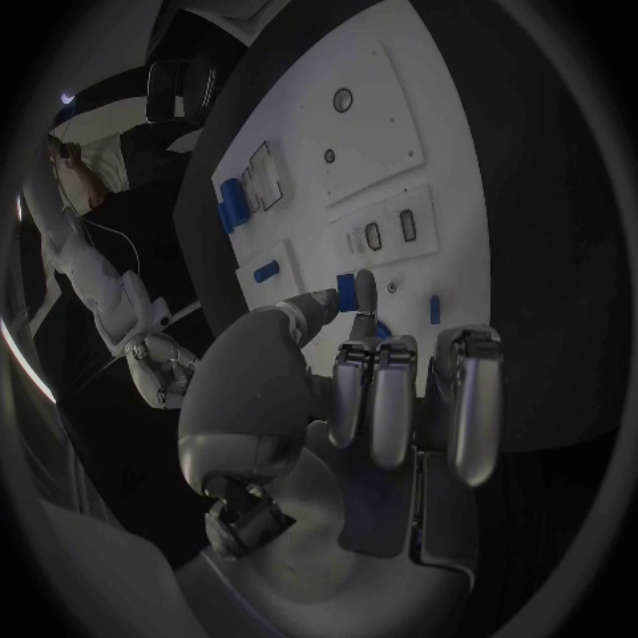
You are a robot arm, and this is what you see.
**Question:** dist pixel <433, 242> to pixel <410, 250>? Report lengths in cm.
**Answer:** 2.4 cm.

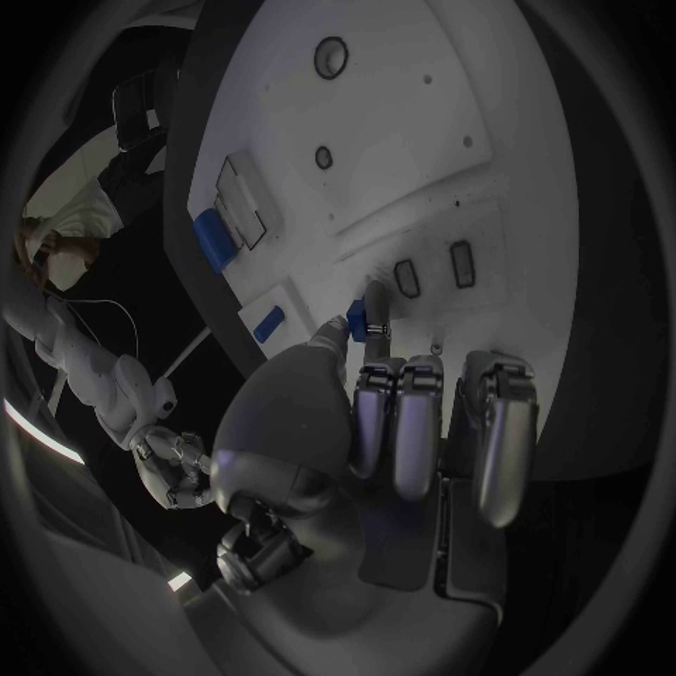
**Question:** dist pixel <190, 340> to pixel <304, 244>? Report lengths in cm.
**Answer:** 123.5 cm.

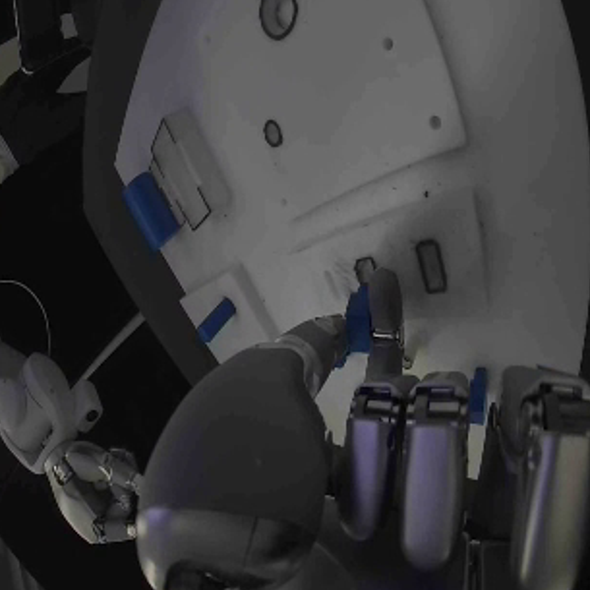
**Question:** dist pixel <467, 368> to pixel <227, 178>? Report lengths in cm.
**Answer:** 19.1 cm.

